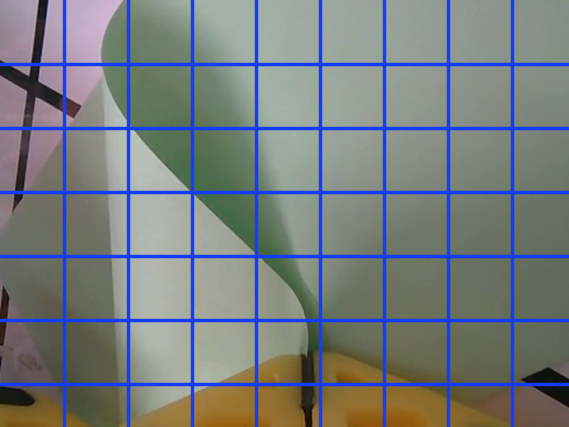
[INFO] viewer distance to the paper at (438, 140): 3.0 inches
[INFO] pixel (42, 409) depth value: 4.8 inches
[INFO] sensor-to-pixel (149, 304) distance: 4.4 inches
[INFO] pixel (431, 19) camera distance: 2.9 inches
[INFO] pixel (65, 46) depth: 4.7 inches
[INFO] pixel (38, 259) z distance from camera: 5.5 inches
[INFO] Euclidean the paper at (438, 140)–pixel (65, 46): 3.6 inches
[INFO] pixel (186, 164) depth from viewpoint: 4.0 inches
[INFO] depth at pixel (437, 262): 3.1 inches
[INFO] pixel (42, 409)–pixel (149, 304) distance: 1.6 inches
